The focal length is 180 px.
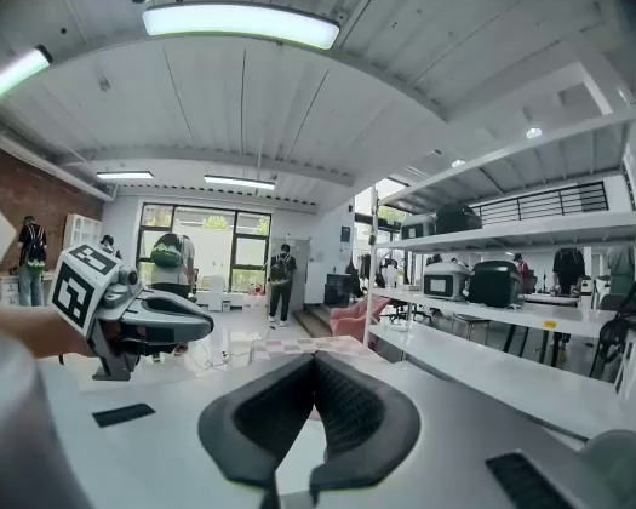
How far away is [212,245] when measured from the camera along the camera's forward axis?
419.1cm

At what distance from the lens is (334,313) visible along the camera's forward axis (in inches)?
101.51

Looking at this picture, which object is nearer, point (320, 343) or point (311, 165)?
point (320, 343)

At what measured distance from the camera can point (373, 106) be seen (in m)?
1.606

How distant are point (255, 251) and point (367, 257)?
3.178 meters

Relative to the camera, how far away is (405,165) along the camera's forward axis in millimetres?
2183

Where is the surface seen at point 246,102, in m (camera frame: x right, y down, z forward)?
(-0.769, -1.655, 1.596)

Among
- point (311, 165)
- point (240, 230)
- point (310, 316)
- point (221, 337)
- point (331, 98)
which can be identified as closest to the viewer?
point (331, 98)

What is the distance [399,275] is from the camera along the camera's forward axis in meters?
1.539

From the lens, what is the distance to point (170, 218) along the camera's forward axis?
386.6 cm

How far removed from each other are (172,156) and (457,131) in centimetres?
368.2

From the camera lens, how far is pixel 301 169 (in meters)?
2.901

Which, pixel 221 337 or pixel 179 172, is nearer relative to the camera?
pixel 221 337

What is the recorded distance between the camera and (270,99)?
1.588 meters

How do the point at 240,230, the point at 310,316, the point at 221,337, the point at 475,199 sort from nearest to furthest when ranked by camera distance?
the point at 475,199 < the point at 221,337 < the point at 310,316 < the point at 240,230

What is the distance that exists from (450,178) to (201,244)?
15.915 ft

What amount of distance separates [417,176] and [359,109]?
5.411 meters

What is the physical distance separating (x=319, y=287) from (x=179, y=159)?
12.765ft

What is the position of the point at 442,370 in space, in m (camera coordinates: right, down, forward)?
(0.750, 0.687, 0.856)

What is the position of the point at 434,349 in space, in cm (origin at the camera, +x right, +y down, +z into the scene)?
(86.4, 69.9, 112.7)

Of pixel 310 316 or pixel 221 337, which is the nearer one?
pixel 221 337

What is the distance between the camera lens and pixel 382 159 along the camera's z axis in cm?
249.6

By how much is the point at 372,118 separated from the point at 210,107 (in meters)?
1.848
